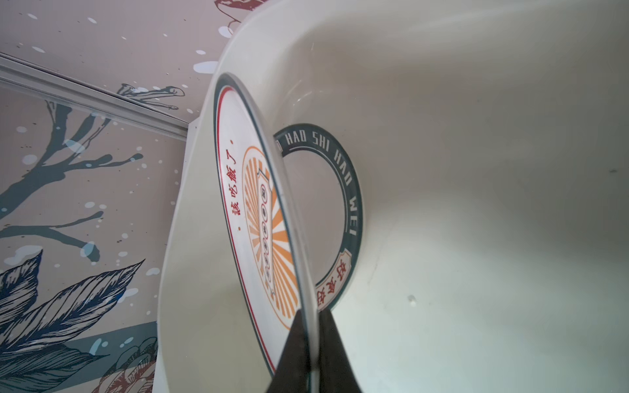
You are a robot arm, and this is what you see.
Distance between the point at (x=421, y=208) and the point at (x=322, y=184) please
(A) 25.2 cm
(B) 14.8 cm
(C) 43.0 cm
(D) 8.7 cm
D
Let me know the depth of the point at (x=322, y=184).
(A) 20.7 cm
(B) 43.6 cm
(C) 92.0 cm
A
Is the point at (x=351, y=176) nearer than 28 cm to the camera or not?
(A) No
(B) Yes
B
